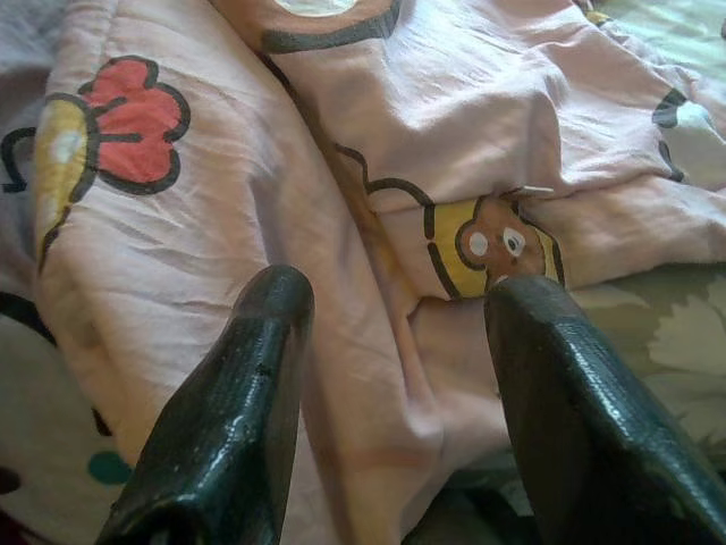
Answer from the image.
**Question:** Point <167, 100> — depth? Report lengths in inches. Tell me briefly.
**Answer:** The distance between the lens and point <167, 100> is 6.8in.

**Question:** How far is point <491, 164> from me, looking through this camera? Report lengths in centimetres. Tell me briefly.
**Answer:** Point <491, 164> lies at roughly 19.9cm from the camera.

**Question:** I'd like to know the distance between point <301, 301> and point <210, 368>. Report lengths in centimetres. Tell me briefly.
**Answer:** The direct distance between point <301, 301> and point <210, 368> works out to 3.0cm.

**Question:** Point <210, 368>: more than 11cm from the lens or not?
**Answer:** nope

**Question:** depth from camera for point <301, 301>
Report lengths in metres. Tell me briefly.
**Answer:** The range from the camera to point <301, 301> is 0.093m.

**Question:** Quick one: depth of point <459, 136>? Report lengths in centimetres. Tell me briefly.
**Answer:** Looking through the camera, point <459, 136> is about 19.4cm away.

